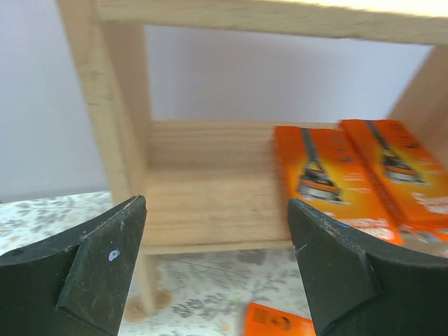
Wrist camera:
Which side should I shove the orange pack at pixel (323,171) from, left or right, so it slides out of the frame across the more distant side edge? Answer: right
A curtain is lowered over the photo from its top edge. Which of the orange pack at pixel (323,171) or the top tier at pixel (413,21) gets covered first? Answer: the top tier
